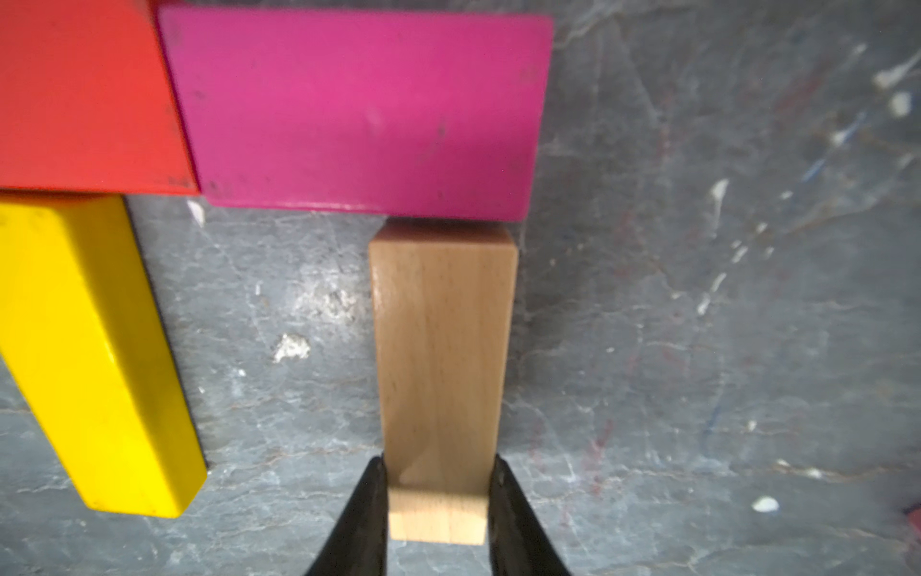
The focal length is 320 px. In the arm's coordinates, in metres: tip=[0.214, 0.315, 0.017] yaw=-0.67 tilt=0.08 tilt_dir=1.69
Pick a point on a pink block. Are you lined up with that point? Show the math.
Pink block: pixel (347, 111)
Going straight down, the gripper lands at: (448, 472)
Gap right in the picture ≈ -0.016 m
Gap up in the picture ≈ 0.088 m
Picture right, in the arm's axes = (cos(yaw), sin(yaw)) = (cos(-0.67), sin(-0.67)) = (0.784, -0.621)
Picture up, in the arm's axes = (-sin(yaw), cos(yaw)) = (0.621, 0.784)
Move = gap right × picture right + gap up × picture up = -0.016 × (0.784, -0.621) + 0.088 × (0.621, 0.784) = (0.042, 0.079) m
New position = tip + move = (0.214, 0.315) + (0.042, 0.079) = (0.256, 0.394) m
Length of the move = √(0.042² + 0.079²) = 0.089 m
Lined up (within 0.02 m)? 0.089 ≥ 0.02, so no
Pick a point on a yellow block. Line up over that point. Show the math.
Yellow block: pixel (84, 349)
Going straight down, the gripper lands at: (448, 472)
Gap right in the picture ≈ -0.084 m
Gap up in the picture ≈ 0.042 m
Picture right, in the arm's axes = (cos(yaw), sin(yaw)) = (cos(-0.67), sin(-0.67)) = (0.784, -0.621)
Picture up, in the arm's axes = (-sin(yaw), cos(yaw)) = (0.621, 0.784)
Move = gap right × picture right + gap up × picture up = -0.084 × (0.784, -0.621) + 0.042 × (0.621, 0.784) = (-0.040, 0.085) m
New position = tip + move = (0.214, 0.315) + (-0.040, 0.085) = (0.174, 0.400) m
Length of the move = √((-0.040)² + 0.085²) = 0.094 m
Already lined up (within 0.02 m)? 0.094 ≥ 0.02, so no
